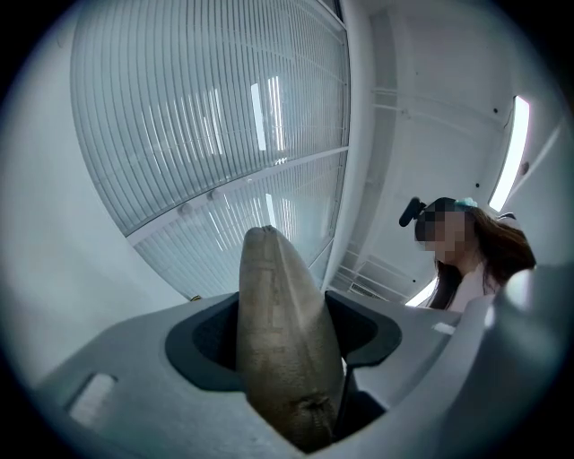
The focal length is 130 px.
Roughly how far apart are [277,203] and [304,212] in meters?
0.313

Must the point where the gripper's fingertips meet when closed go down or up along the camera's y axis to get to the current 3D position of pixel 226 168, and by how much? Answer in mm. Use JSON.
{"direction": "up", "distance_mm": 248}

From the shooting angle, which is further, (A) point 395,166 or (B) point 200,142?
(A) point 395,166

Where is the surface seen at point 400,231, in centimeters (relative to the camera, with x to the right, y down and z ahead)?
(206.2, 8.9, 203.5)

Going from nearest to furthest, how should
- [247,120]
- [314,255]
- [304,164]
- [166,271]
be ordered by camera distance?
1. [166,271]
2. [247,120]
3. [304,164]
4. [314,255]

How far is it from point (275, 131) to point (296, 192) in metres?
0.359

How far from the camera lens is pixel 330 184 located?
1.163 meters

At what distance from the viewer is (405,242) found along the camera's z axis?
204.7 centimetres

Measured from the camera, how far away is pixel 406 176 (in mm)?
1546

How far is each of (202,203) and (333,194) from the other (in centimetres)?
121.0

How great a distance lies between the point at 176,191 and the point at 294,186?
0.576 meters

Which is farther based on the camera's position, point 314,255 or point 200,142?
point 314,255

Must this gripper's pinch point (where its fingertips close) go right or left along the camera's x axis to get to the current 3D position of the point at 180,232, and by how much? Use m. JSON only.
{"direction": "left", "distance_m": 0.341}

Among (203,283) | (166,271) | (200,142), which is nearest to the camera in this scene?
(200,142)

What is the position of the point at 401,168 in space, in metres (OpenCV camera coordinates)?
(1.685, -0.851, 1.552)

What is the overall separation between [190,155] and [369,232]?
2.960 m

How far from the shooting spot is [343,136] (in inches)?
39.67

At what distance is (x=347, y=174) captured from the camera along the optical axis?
120.7 centimetres

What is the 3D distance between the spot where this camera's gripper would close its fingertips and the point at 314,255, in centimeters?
143.5

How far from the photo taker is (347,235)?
2517 mm

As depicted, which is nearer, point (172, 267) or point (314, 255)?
point (172, 267)

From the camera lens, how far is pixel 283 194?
702 mm

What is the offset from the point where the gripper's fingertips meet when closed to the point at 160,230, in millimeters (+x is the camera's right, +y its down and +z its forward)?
(-372, -42, 202)

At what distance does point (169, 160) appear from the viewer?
0.275 meters

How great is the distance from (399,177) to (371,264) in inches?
79.55

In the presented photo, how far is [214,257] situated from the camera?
1.649 feet

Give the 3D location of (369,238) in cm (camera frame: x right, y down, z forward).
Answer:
(173.1, 23.2, 255.3)
